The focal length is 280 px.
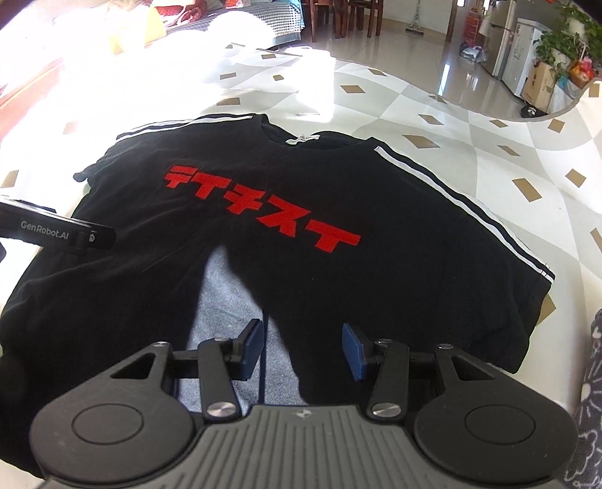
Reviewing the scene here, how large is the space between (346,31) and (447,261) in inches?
111.29

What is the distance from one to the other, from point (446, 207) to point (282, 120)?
254mm

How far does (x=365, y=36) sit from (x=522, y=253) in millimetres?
2989

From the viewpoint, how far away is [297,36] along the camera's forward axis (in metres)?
1.58

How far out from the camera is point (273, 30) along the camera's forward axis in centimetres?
132.2

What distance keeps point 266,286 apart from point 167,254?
0.296 ft

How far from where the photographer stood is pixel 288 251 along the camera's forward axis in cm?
21.6

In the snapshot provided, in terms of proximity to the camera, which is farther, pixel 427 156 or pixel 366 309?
pixel 427 156

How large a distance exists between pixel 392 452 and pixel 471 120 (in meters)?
0.68

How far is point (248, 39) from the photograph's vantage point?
3.870ft

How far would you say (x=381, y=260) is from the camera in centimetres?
21.1

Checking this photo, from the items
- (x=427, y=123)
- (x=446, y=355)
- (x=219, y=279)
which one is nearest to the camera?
(x=446, y=355)

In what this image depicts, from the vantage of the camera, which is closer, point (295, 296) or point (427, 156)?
point (295, 296)

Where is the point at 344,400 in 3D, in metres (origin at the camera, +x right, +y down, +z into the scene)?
(0.025, 0.084, 0.154)

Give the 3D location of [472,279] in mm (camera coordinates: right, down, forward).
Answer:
(139, 15, 200)

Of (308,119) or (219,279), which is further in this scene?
(308,119)

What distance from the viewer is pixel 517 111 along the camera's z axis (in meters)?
1.32

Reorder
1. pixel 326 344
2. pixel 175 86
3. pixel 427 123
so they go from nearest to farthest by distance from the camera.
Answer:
pixel 326 344 < pixel 427 123 < pixel 175 86

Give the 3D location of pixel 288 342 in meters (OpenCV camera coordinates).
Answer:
(-0.010, 0.053, 0.176)

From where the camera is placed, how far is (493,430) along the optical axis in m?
0.04

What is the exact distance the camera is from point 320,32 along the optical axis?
1.77 meters

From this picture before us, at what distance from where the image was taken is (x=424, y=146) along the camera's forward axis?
320mm

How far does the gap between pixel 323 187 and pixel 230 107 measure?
0.961 ft
